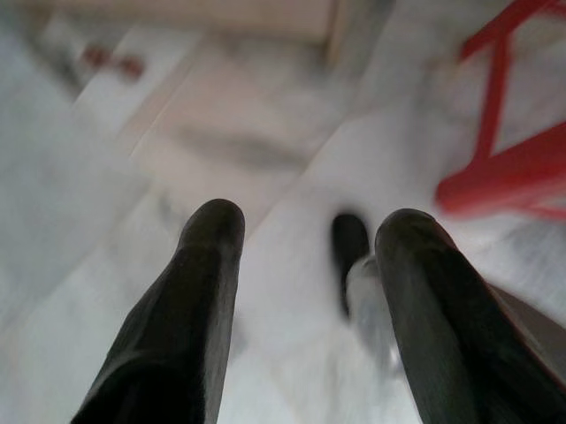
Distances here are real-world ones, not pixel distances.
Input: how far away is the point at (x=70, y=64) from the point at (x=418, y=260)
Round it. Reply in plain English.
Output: Best guess: 86 centimetres.
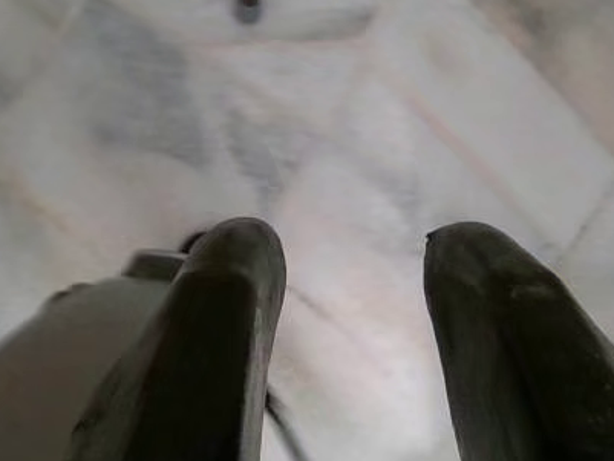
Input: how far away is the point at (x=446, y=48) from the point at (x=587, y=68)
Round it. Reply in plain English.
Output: Best guess: 16 centimetres.
